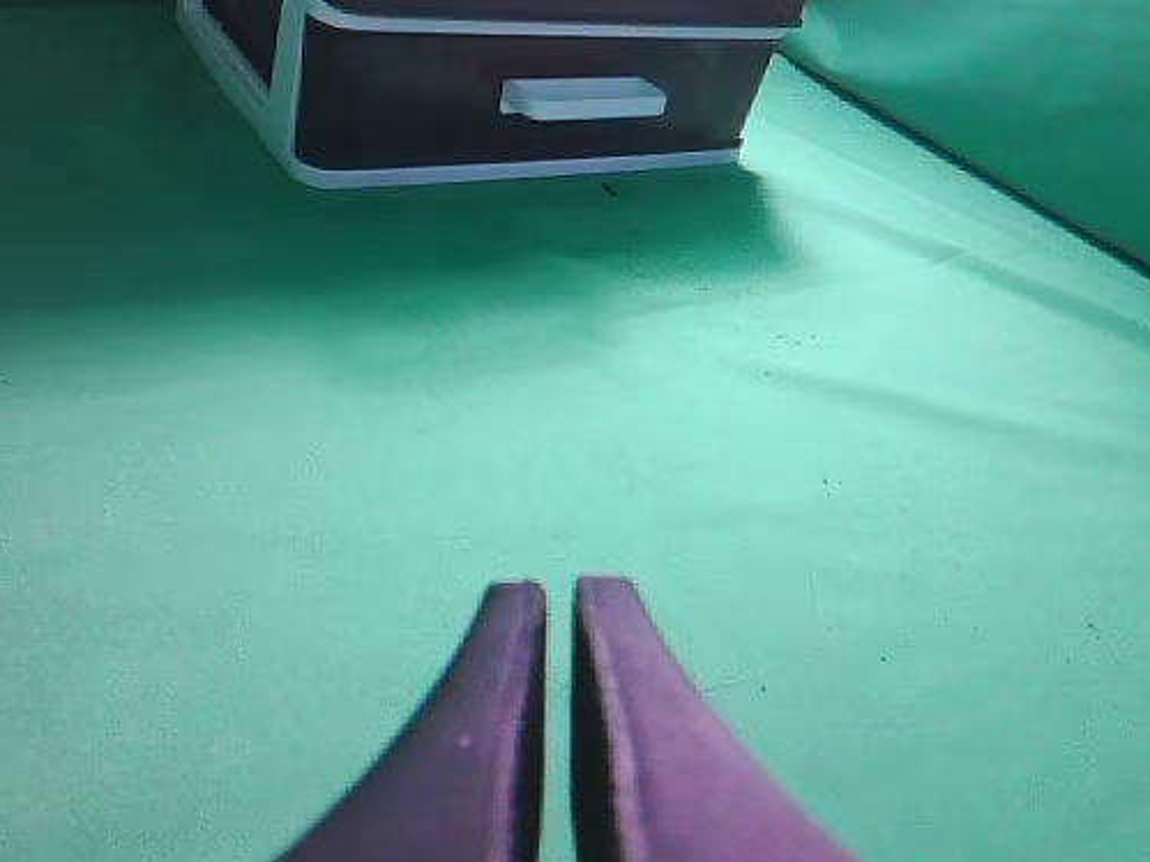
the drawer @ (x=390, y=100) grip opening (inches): 3.0
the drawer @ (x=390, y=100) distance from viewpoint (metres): 0.626
